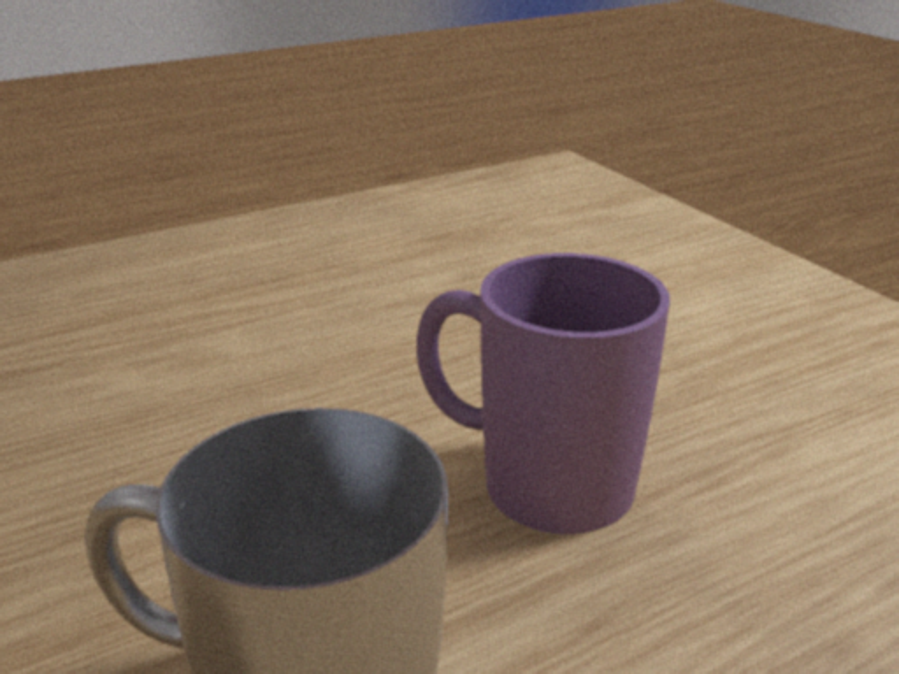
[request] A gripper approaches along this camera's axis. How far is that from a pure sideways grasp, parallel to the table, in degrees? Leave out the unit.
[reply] 29
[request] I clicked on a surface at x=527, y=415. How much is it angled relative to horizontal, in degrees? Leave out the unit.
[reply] 88
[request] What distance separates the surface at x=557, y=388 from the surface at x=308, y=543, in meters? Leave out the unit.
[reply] 0.10
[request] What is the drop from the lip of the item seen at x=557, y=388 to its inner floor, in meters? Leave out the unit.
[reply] 0.09
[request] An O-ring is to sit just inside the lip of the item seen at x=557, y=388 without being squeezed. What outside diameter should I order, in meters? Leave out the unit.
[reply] 0.06
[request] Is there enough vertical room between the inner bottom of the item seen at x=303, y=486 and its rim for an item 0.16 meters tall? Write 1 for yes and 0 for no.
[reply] 0
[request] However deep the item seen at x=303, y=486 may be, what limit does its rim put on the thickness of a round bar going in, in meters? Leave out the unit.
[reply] 0.08
